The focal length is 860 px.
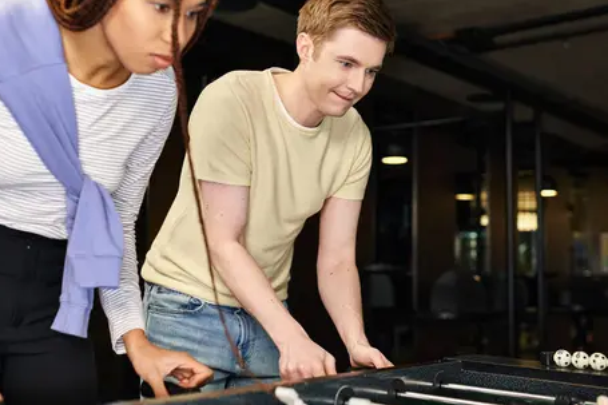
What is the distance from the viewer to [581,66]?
4.79m

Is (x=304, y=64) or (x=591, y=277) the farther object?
(x=591, y=277)

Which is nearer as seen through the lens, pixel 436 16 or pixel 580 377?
pixel 580 377

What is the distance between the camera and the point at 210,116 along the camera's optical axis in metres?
1.98

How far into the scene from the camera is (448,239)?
16.3 feet

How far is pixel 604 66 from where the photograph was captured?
4.78 metres

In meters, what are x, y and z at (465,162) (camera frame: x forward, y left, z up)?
(5.04, -0.95, 0.24)

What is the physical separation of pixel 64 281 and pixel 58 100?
1.16 ft

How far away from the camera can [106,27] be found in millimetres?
1572

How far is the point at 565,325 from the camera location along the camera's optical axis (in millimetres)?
5228

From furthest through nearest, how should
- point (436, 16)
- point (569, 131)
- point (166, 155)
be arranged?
point (569, 131), point (436, 16), point (166, 155)

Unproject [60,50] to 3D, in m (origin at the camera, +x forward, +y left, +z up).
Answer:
(1.56, 0.45, 0.28)

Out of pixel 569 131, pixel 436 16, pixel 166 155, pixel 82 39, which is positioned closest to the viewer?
pixel 82 39

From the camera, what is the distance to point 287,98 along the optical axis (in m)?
2.06

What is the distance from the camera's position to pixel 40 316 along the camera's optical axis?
5.20 ft

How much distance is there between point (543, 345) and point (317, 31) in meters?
3.36

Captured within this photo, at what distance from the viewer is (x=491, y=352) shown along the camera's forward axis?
192 inches

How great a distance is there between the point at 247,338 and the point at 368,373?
61cm

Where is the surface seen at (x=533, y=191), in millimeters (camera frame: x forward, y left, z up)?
(5106, -1359, 64)

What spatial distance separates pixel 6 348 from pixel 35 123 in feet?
1.33

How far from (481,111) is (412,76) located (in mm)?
704

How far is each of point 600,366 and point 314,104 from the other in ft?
2.83

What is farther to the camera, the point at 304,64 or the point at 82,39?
the point at 304,64
